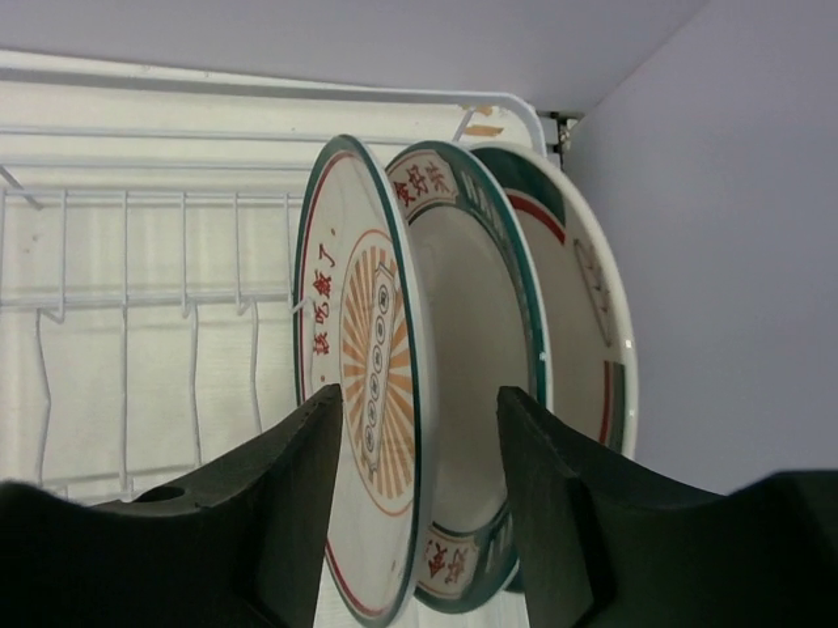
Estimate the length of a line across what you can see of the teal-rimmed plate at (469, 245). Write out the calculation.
Physical size ≈ 15.5 cm
Edge pixels: (461, 149), (492, 596)
Size in the image = √((492 - 461)² + (596 - 149)²) = 448 px
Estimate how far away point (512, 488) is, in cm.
12.2
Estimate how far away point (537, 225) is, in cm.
19.9
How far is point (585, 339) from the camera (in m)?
0.179
